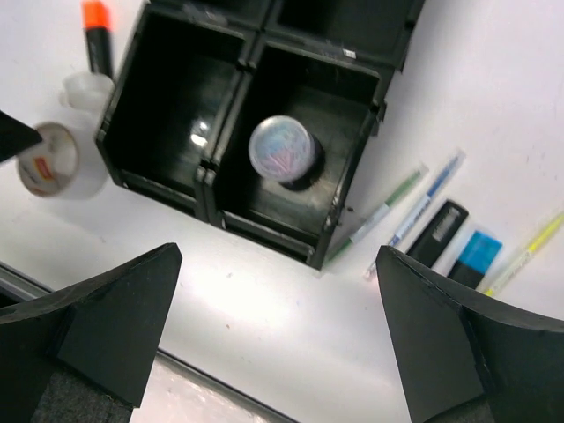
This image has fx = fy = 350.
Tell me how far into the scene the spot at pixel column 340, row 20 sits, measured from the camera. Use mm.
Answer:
About 358 millimetres
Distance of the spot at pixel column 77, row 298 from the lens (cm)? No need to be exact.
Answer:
About 9 centimetres
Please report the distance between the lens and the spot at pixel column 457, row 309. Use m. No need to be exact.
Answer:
About 0.08 metres
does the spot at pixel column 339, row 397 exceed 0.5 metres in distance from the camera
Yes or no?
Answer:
No
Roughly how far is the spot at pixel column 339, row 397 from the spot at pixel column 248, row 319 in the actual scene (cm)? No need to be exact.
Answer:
About 12 centimetres
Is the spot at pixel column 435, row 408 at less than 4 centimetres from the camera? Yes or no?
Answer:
No
